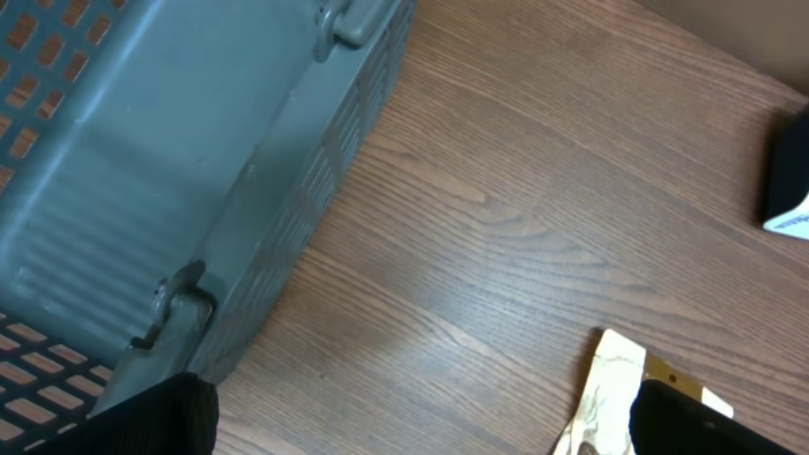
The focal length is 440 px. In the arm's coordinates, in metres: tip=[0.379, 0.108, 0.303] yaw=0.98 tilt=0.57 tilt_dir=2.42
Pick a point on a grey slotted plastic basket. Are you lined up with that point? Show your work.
Grey slotted plastic basket: pixel (183, 110)
Spot straight below the gripper: (391, 316)
Gap right in the image ~ -0.194 m
Gap up in the image ~ 0.188 m
Image right, in the arm's axes = (cos(yaw), sin(yaw)) = (cos(0.98), sin(0.98)) = (0.557, 0.830)
Image up, in the arm's axes = (-sin(yaw), cos(yaw)) = (-0.830, 0.557)
Move = gap right * image right + gap up * image up = -0.194 * (0.557, 0.830) + 0.188 * (-0.830, 0.557) = (-0.264, -0.056) m
Target = tip + move = (0.379, 0.108) + (-0.264, -0.056) = (0.115, 0.052) m
Length of the move = sqrt((-0.264)**2 + (-0.056)**2) = 0.270 m
Lined up (within 0.02 m)? 0.270 >= 0.02, so no
